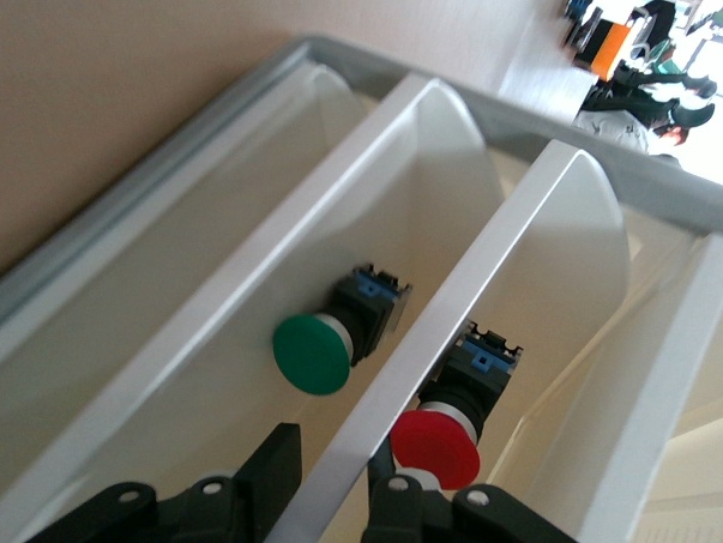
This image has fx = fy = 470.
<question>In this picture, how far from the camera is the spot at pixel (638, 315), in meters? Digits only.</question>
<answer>0.200</answer>
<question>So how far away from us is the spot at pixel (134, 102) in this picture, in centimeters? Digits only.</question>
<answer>18.7</answer>
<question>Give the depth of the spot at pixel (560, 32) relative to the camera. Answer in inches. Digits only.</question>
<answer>26.5</answer>
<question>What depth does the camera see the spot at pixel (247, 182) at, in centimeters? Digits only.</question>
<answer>21.2</answer>
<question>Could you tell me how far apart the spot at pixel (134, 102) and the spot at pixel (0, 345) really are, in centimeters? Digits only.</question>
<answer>10.6</answer>
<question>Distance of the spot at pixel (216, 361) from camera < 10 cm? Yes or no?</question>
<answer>No</answer>
